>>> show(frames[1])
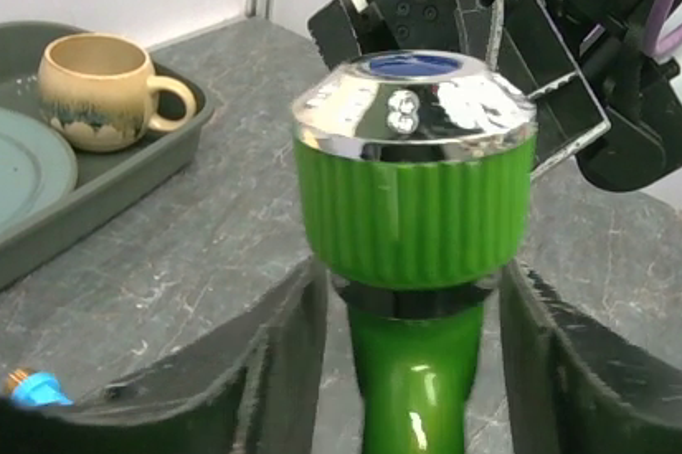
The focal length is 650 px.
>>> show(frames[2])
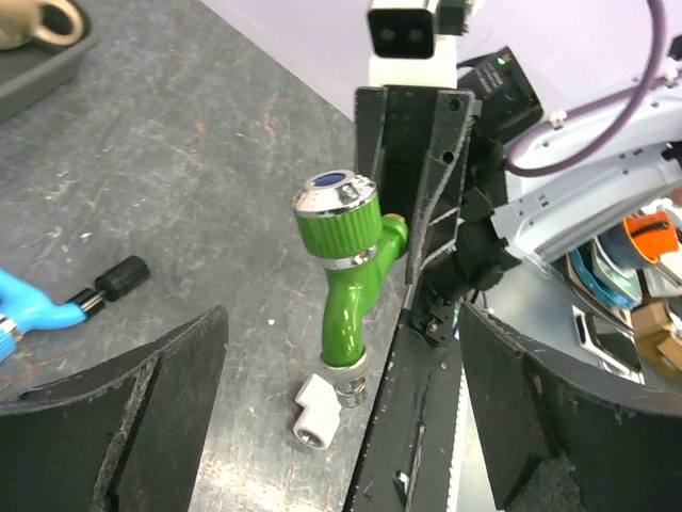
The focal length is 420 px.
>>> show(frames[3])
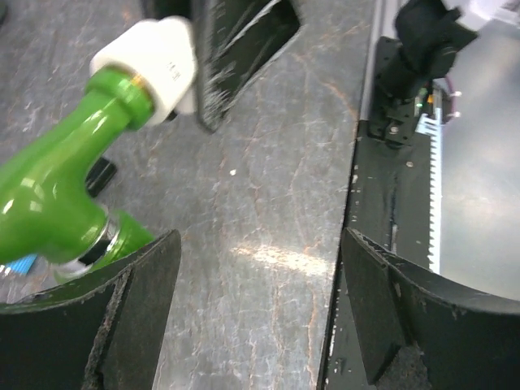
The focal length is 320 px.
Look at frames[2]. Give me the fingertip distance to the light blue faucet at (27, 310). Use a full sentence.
Measured from the fingertips, the light blue faucet at (27, 310) is 0.298 m away.
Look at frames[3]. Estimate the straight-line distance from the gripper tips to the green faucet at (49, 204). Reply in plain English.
Straight-line range from the fingertips to the green faucet at (49, 204): 0.084 m.
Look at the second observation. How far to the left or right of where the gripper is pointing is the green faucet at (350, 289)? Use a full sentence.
The side-to-side move that centers the gripper on the green faucet at (350, 289) is 0.003 m right.
